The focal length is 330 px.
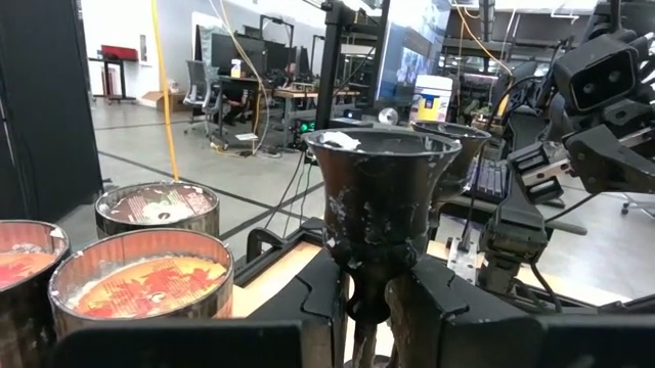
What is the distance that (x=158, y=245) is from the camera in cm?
17.9

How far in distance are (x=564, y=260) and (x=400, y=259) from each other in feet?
10.220

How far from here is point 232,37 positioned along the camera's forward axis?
14.268 ft

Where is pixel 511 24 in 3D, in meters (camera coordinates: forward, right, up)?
(4.074, 2.251, 2.033)

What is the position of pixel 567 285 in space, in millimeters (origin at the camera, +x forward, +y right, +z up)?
(624, 452, -188)

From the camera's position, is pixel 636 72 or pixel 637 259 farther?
pixel 637 259

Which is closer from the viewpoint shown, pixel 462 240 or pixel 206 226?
pixel 206 226

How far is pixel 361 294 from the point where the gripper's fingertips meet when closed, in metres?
0.026

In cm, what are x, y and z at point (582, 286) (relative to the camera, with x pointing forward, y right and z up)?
(62.8, 48.4, -19.1)

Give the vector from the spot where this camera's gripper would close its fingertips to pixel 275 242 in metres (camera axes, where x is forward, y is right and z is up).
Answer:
(0.509, -0.112, -0.085)

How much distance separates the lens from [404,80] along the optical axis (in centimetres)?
103.2

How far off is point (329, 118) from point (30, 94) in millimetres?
1684

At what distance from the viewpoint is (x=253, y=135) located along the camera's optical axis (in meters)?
4.420

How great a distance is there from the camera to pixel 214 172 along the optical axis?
3.580 meters

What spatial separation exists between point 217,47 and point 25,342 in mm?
4799

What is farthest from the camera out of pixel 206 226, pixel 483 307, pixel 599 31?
pixel 599 31

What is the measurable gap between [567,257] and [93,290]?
322.0 cm

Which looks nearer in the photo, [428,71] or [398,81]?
[398,81]

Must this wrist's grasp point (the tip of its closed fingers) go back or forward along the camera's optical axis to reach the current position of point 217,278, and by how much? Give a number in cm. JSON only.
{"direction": "forward", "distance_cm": 4.7}

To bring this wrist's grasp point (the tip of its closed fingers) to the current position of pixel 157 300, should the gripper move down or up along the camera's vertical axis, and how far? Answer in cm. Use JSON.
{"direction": "down", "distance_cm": 2.8}

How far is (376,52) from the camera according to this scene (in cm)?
85.7

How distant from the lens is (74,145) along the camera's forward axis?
2.153 meters

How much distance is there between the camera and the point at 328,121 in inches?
41.30

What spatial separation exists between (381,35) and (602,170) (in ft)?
2.281

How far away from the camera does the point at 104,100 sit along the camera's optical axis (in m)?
5.303

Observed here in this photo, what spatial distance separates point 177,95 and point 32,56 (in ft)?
12.186

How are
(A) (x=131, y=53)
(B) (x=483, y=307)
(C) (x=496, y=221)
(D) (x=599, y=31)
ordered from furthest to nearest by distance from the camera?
1. (A) (x=131, y=53)
2. (C) (x=496, y=221)
3. (D) (x=599, y=31)
4. (B) (x=483, y=307)
